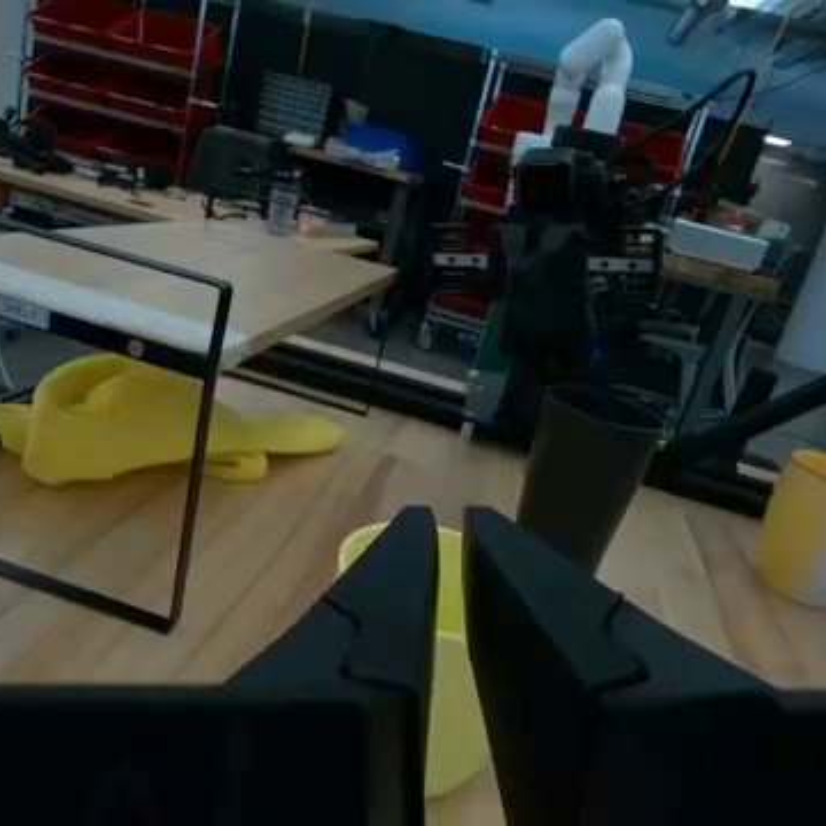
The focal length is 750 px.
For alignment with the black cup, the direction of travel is right.
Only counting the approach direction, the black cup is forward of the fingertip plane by twelve inches.
